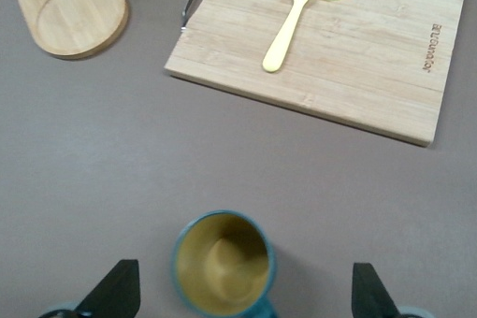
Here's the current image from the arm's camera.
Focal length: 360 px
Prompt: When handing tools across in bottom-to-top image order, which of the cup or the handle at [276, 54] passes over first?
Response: The cup

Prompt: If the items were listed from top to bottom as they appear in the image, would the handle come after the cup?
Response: No

